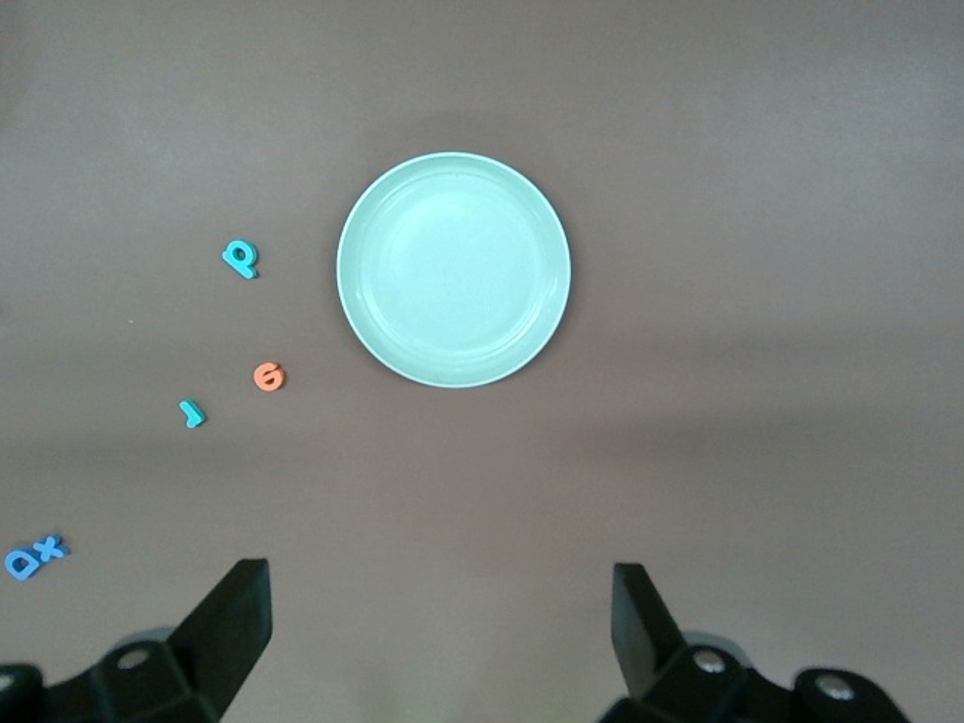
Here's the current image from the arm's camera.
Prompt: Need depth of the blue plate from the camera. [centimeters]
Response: 51.0

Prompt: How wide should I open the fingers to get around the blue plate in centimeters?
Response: 19.7

